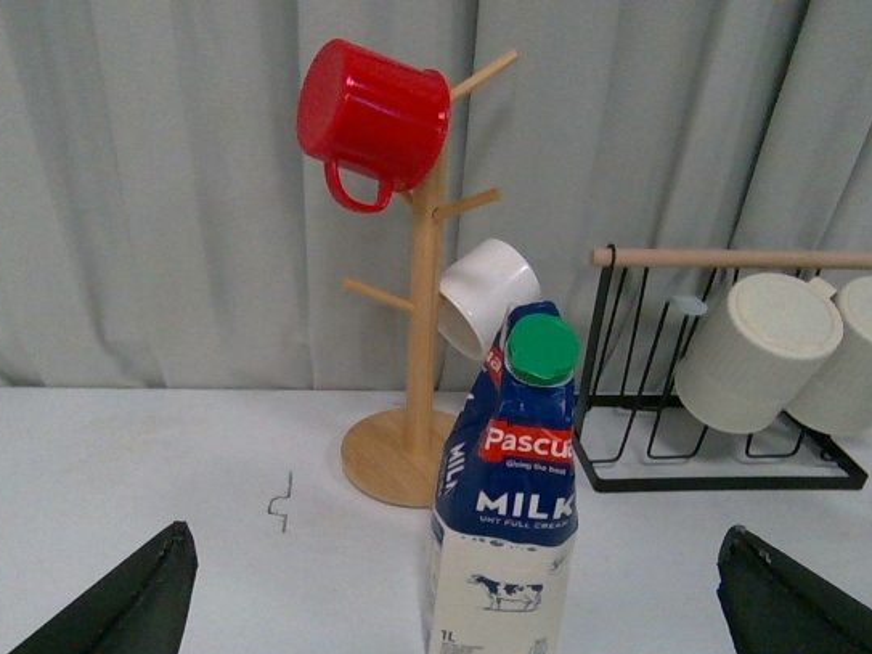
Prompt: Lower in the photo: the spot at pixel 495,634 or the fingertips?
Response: the spot at pixel 495,634

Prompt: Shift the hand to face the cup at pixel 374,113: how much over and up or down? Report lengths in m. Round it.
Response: left 0.02, up 0.03

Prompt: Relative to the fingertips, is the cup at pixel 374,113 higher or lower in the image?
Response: higher

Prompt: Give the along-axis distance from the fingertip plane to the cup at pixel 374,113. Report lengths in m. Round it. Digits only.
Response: 0.31

